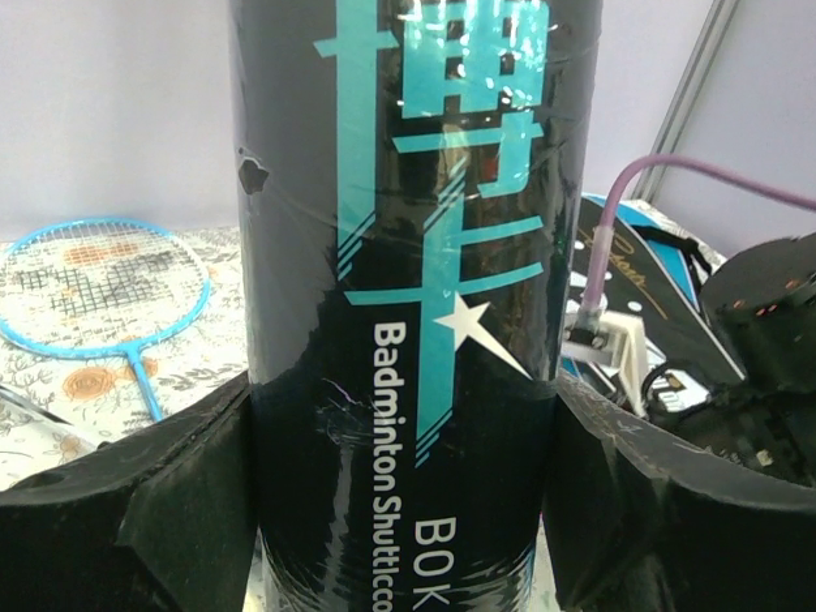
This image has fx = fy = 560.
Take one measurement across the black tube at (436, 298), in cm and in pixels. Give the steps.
True span ~ 5.5 cm
Edges: (247, 298), (565, 298)
Span in pixels = 565 - 247 = 318 px
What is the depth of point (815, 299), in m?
0.24
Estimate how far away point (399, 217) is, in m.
0.08
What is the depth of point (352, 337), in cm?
8.6
